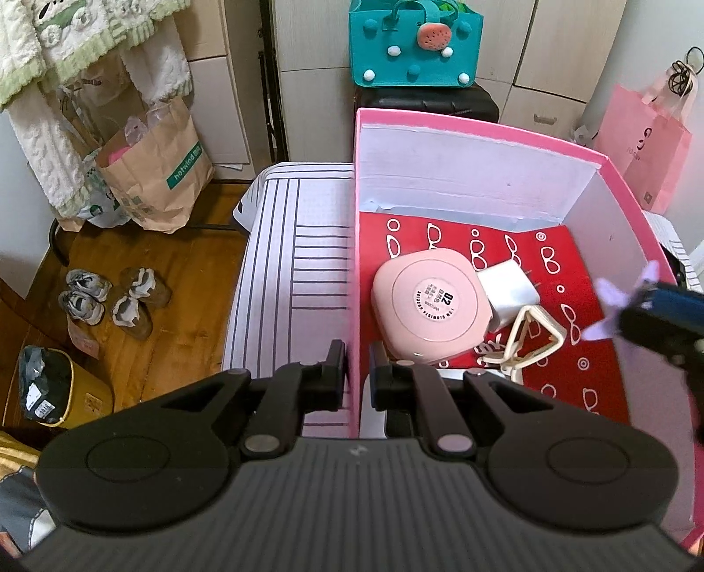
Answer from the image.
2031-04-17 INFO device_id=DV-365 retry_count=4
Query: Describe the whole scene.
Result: A black gripper reaches toward an open pink-rimmed box that holds a round pink case, a white block and other small items on a red patterned cloth. The box sits on a surface covered with striped fabric, with a teal bag behind it. To the left are a wooden floor with shoes, a brown paper bag and a small bin.
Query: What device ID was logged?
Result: DV-365
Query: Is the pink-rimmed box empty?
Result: No, there are several items inside it.
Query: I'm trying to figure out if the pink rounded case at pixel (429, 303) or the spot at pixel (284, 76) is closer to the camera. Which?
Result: The pink rounded case at pixel (429, 303)
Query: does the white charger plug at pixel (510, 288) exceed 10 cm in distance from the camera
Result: Yep
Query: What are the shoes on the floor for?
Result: They are worn to protect and cover the feet when walking.
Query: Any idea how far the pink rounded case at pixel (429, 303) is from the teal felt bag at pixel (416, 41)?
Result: Around 65.2 cm
